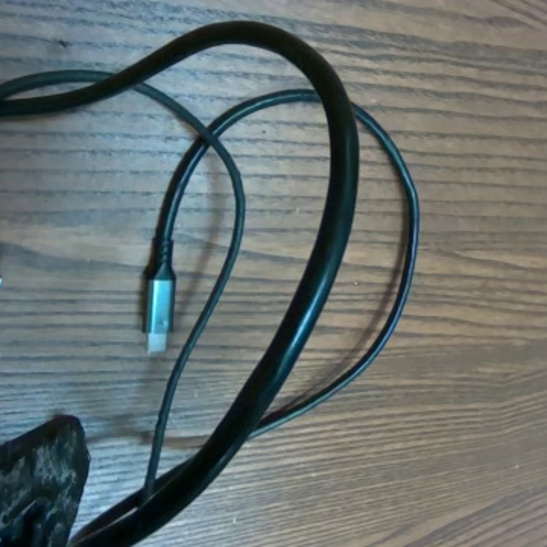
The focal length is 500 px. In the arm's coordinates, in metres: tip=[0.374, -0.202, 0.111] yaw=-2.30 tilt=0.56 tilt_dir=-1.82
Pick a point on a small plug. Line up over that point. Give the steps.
Small plug: at (158, 319)
Going straight down, the gripper lands at: (186, 304)
Gap right in the image: about -0.011 m
Gap up in the image: about -0.003 m
Image right, in the arm's axes = (cos(yaw), sin(yaw)) = (cos(-2.30), sin(-2.30)) = (-0.666, -0.746)
Image up, in the arm's axes = (-sin(yaw), cos(yaw)) = (0.746, -0.666)
Move = gap right * image right + gap up * image up = -0.011 * (-0.666, -0.746) + (-0.003) * (0.746, -0.666) = (0.005, 0.010) m
Target = tip + move = (0.374, -0.202) + (0.005, 0.010) = (0.379, -0.192) m
Length of the move = sqrt(0.005^2 + 0.010^2) = 0.011 m
Lined up already (within 0.02 m)? 0.011 < 0.02, so yes
